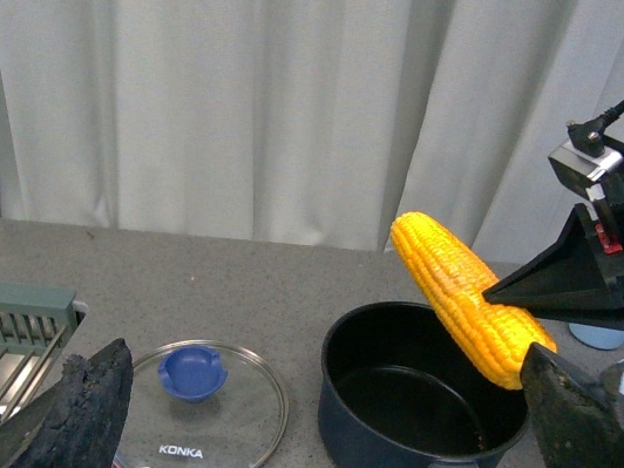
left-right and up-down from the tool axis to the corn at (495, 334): 11.8cm to the right / 10.3cm down
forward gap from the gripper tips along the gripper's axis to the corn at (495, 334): 14.1cm
